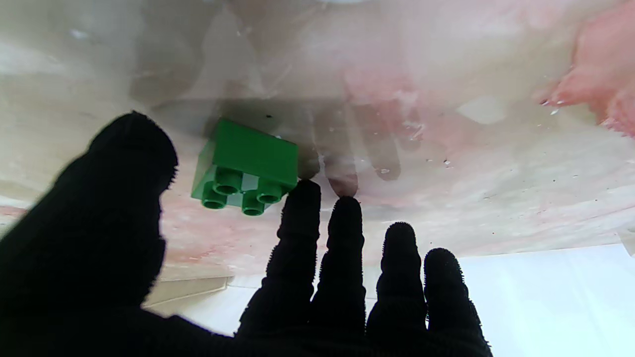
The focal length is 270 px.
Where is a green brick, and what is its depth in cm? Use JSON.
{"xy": [245, 176], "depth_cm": 9.9}
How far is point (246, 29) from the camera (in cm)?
7.2
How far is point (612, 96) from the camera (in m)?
0.11
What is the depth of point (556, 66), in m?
0.09
